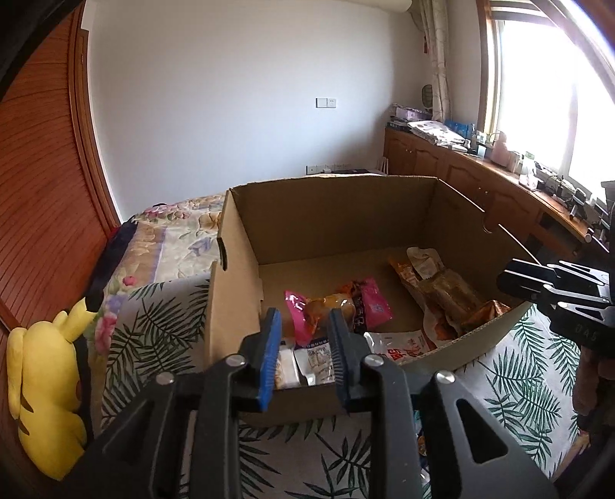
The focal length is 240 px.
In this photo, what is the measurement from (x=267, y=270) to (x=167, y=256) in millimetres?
582

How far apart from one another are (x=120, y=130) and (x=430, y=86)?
2.683 m

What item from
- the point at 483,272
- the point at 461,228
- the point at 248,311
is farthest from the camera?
the point at 461,228

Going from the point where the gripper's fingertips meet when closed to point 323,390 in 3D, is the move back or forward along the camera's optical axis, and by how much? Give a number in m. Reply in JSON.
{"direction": "back", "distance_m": 0.027}

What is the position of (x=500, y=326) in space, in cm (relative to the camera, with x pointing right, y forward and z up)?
(15.7, 13.6, -5.7)

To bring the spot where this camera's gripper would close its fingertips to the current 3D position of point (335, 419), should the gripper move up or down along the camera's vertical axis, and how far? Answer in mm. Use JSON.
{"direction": "down", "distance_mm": 115}

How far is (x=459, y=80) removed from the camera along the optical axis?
3.926ft

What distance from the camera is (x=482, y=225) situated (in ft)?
0.771

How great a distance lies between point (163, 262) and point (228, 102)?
1.387 meters

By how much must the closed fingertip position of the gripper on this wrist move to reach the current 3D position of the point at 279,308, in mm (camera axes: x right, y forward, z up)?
(-32, 149, -29)

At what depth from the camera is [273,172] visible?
1.913 metres

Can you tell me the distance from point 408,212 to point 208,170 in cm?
179.4

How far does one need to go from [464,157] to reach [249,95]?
1.570 m

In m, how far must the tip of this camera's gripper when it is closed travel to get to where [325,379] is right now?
0.102

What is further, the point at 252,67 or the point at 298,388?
the point at 252,67

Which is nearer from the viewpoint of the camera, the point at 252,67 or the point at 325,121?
the point at 252,67

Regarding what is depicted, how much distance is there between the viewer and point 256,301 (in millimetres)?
256

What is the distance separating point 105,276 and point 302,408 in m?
0.776

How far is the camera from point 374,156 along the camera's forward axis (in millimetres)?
2046

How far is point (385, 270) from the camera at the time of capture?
1.085 feet

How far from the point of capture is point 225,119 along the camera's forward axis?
59.41 inches

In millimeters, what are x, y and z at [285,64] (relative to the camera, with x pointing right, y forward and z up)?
(-153, 1349, 1439)

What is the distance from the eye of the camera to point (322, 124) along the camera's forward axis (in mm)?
1743

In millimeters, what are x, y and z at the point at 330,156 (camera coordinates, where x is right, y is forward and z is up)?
(215, 1951, 868)

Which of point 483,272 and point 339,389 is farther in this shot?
point 483,272

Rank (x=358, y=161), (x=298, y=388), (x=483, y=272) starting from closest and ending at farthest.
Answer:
(x=298, y=388), (x=483, y=272), (x=358, y=161)

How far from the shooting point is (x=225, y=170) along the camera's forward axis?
1.768m
